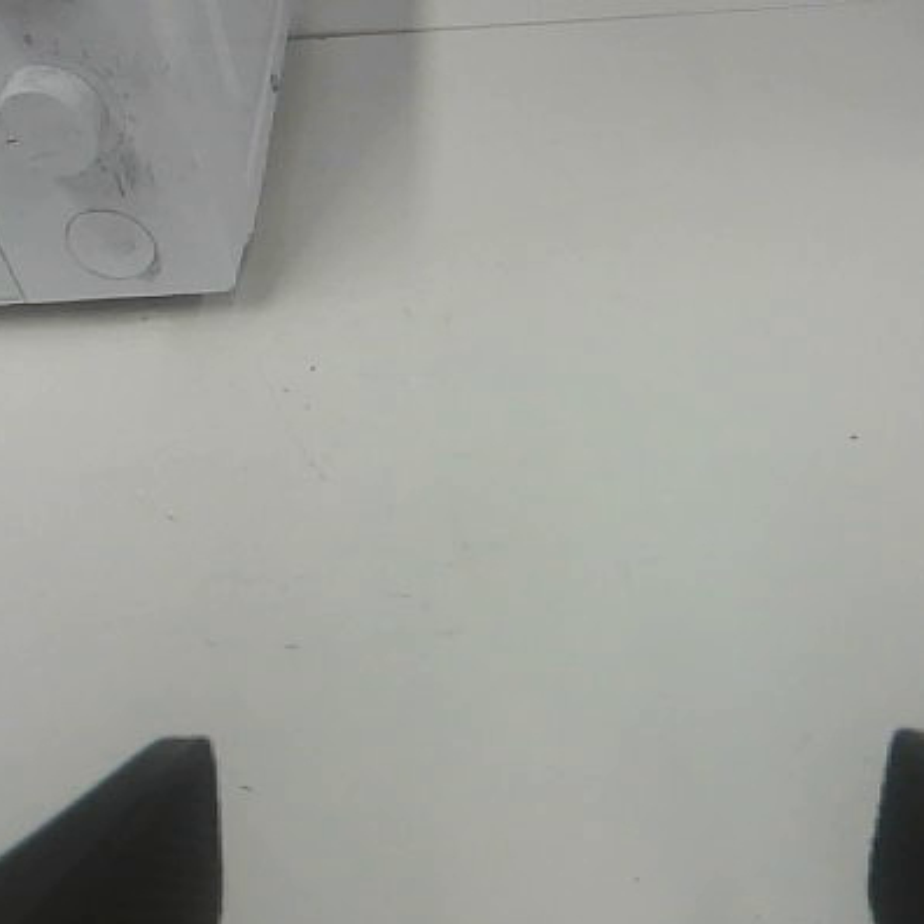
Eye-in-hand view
**Question:** wrist view, how much up or down to line the jaws with the knob at 50,110 (millimetres)?
**Answer:** 58 mm up

**Question:** How far does the arm still need to advance before the fingertips are even with the knob at 50,110 (millimetres)?
**Answer:** approx. 352 mm

**Question:** What's the depth to the microwave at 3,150 (millimetres)?
**Answer:** approx. 455 mm

**Question:** The gripper needs to line up with the knob at 50,110; what side-to-side move does that take (millimetres)?
**Answer:** 172 mm to the left

**Question:** Before approaching the microwave, how far must I move horizontally and vertically to be lined up (millimetres)?
**Answer:** 203 mm to the left, 42 mm up

